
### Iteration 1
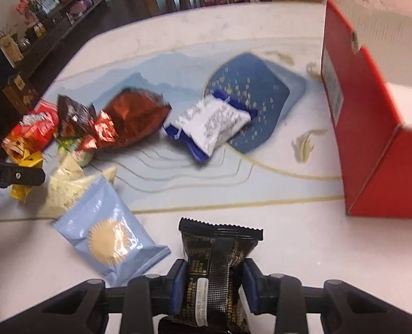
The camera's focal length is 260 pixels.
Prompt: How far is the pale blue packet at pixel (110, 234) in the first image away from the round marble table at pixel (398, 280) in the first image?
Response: 230 millimeters


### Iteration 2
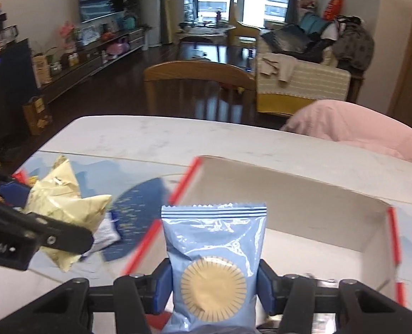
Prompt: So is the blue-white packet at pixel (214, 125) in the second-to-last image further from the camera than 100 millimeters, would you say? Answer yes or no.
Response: yes

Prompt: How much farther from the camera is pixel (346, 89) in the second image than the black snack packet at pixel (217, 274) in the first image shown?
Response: 1587 millimeters

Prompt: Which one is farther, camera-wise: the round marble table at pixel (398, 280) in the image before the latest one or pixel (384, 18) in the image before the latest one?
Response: pixel (384, 18) in the image before the latest one

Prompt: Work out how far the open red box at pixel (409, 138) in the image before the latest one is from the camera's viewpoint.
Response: 110 millimeters

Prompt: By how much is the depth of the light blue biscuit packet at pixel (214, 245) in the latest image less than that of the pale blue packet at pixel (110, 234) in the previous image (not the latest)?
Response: 60 millimeters

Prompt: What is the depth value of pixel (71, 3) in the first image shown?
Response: 2670 millimeters

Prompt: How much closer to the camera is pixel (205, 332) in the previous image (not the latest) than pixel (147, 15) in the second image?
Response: 3953 millimeters

